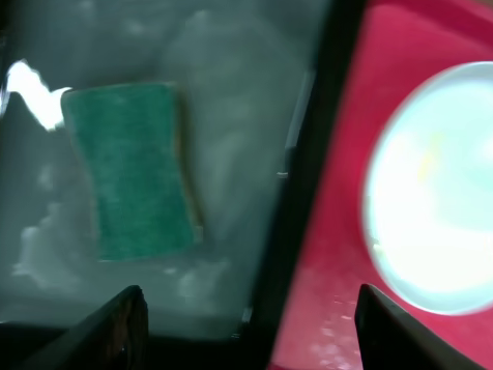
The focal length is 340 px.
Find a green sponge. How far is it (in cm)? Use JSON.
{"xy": [121, 116], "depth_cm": 16.6}
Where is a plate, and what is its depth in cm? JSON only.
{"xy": [475, 143], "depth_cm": 25.6}
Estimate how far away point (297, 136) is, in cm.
22.1
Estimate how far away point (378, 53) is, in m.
0.227
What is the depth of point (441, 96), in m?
0.241
